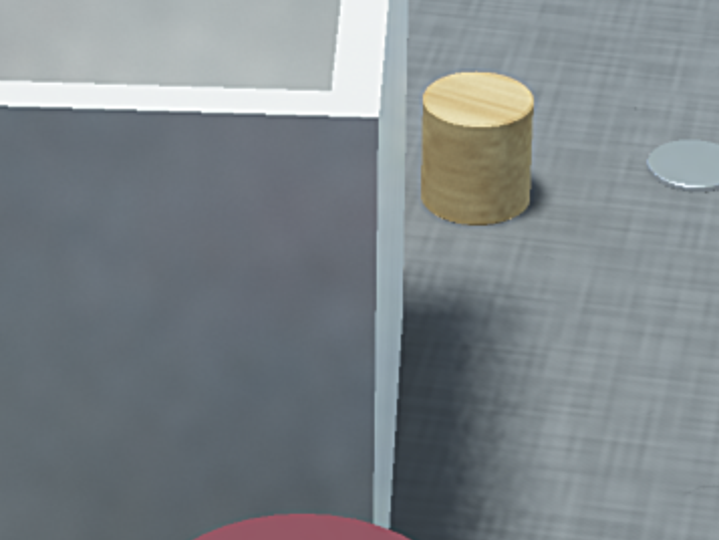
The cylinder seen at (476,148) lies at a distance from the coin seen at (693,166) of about 72 mm.
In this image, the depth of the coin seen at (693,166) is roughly 909 mm.
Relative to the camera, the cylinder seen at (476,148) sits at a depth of 872 mm.
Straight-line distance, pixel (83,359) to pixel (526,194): 291 mm.
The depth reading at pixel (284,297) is 608 mm.
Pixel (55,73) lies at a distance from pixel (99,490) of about 195 mm.
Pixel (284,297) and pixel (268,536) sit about 53 mm from each other.
